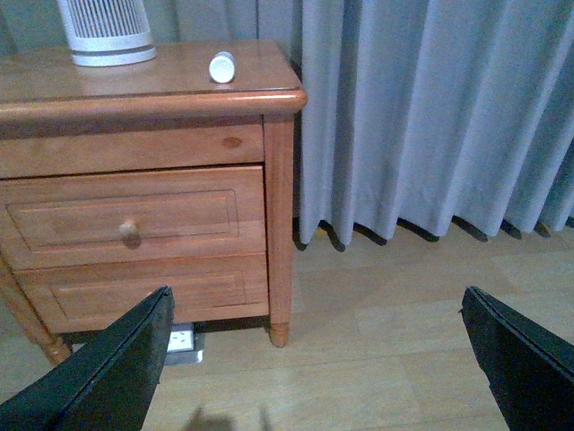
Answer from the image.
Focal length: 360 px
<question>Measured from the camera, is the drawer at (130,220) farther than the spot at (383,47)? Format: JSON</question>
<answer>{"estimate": false}</answer>
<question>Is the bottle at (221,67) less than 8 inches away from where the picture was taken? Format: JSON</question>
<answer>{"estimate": false}</answer>
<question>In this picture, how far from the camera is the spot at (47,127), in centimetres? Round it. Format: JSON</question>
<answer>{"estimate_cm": 42}</answer>
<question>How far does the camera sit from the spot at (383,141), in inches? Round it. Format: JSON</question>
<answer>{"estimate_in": 34}</answer>
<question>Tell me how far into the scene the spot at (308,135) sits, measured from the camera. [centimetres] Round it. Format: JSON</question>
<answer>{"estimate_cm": 80}</answer>
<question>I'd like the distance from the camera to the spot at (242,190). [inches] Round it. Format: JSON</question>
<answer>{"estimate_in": 20}</answer>
